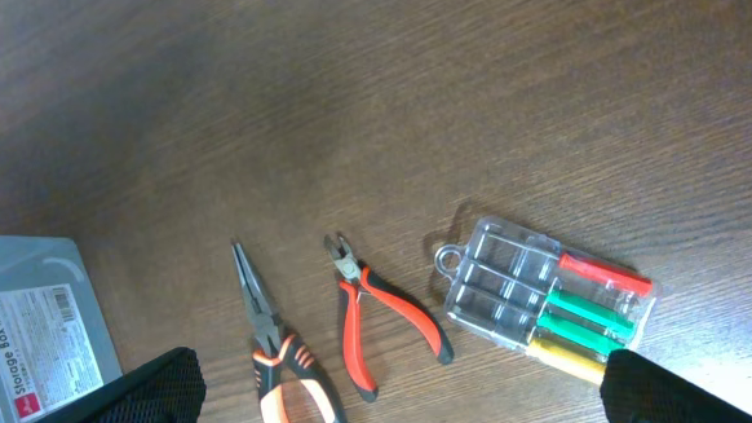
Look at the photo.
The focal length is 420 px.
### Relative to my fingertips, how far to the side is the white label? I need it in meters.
left 0.230

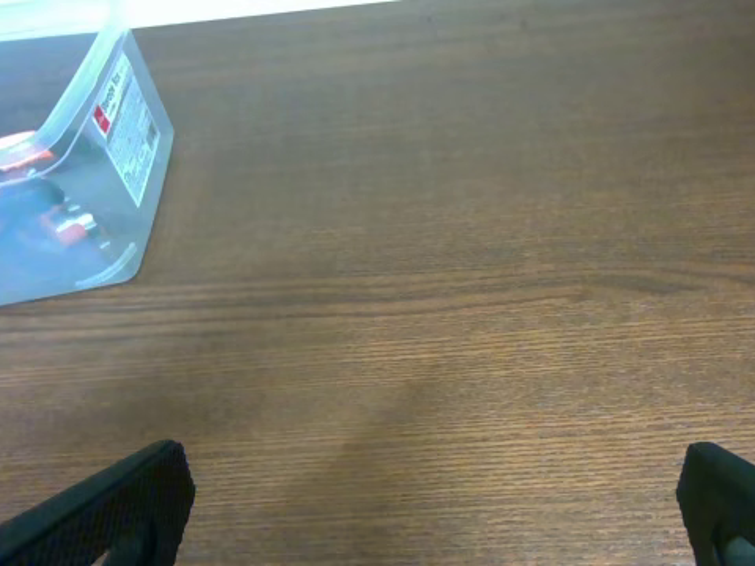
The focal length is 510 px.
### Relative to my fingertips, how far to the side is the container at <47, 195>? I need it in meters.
left 0.187

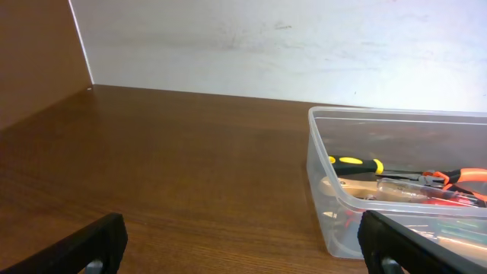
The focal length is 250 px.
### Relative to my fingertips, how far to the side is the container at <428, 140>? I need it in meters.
right 0.290

